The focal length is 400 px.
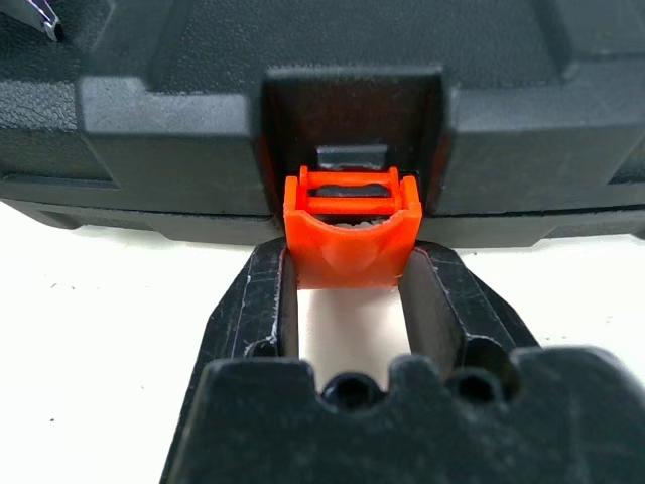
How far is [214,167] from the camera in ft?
0.263

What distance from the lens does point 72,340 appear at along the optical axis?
0.117 meters

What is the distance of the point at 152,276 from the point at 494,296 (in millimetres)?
98

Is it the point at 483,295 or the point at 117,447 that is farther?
the point at 117,447

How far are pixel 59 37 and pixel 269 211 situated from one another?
2.36 inches

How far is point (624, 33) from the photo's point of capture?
7.0 centimetres

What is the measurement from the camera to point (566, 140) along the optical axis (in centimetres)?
7.1

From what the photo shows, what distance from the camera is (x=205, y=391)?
5.7 cm

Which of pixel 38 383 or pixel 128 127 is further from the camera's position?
pixel 38 383

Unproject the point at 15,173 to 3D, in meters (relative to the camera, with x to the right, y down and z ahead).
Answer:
(-0.078, -0.017, 0.102)

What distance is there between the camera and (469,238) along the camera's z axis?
4.17 inches

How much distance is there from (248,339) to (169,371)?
0.196 ft

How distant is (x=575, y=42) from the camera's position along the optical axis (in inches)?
2.75

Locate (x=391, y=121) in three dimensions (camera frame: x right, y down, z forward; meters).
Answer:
(0.015, -0.024, 0.080)

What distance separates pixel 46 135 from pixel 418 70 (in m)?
0.075

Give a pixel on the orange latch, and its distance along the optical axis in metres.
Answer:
(352, 231), 0.087 metres

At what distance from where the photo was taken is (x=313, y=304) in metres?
0.120

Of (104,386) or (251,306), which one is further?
(104,386)
